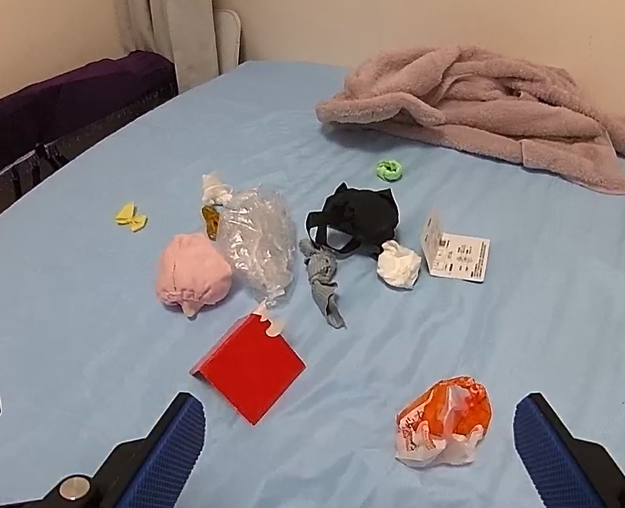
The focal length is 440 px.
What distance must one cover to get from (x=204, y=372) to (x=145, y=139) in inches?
26.98

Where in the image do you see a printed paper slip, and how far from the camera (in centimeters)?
(455, 255), 56.3 centimeters

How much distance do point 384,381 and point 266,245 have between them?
0.214 metres

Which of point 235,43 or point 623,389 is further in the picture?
point 235,43

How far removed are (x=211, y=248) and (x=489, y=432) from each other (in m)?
0.378

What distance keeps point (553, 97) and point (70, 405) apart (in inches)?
36.52

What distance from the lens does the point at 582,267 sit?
527 mm

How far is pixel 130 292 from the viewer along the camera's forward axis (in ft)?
1.871

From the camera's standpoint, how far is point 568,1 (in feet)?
2.239

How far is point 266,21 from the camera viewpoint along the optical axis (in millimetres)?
1176

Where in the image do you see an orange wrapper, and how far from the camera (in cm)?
(445, 418), 35.8 cm

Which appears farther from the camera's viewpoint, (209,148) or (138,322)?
(209,148)

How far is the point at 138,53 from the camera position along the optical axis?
1272 millimetres

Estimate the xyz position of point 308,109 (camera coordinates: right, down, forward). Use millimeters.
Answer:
(-13, -317, 935)

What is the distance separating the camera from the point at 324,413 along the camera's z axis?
1.379 feet

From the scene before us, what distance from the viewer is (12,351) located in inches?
20.13

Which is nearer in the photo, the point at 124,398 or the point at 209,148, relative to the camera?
the point at 124,398

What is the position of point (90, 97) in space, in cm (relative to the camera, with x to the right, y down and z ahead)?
(-61.5, -43.2, 104.5)

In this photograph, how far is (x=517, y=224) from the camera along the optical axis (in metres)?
0.602

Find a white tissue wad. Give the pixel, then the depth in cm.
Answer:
(399, 263), 52.8 cm
